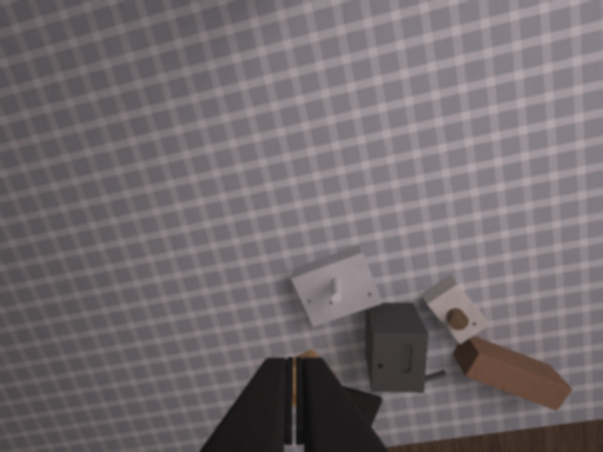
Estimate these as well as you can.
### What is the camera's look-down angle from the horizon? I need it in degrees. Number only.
74

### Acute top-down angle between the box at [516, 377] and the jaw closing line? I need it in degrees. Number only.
21

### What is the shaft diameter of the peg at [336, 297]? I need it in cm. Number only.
1

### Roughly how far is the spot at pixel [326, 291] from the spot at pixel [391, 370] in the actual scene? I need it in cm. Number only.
11

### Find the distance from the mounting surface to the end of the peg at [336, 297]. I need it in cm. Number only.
4

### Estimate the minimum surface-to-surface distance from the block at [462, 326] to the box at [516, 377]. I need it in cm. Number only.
1

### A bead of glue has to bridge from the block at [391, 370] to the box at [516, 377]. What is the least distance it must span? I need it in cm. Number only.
6

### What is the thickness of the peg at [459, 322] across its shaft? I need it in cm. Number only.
2

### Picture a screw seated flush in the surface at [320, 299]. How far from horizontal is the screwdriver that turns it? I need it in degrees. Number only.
90

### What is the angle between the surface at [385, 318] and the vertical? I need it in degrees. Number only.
0

